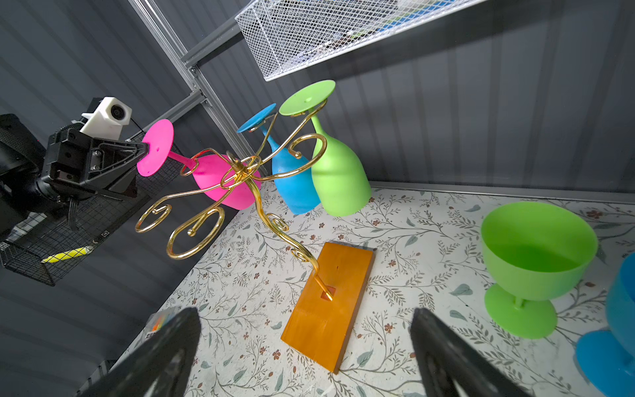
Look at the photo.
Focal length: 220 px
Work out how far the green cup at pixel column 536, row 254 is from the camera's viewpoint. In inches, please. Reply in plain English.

Maybe 10.5 inches.

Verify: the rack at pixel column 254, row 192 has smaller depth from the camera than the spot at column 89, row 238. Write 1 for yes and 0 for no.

1

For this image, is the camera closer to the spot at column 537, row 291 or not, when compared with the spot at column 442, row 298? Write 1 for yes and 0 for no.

1

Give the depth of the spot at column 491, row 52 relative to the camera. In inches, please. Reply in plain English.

Depth: 13.2 inches.

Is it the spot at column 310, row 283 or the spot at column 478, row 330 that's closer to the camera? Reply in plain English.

That's the spot at column 478, row 330.

